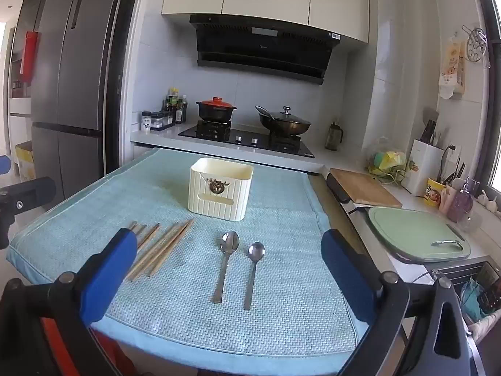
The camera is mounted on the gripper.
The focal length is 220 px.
**Cutting the photo along a vertical line between the grey refrigerator and the larger spoon near column 230, row 241, which half, left or right, would the grey refrigerator end up in?**
Left.

**Pulling the grey refrigerator toward the side edge of the photo it's farthest from: right or left?**
Right.

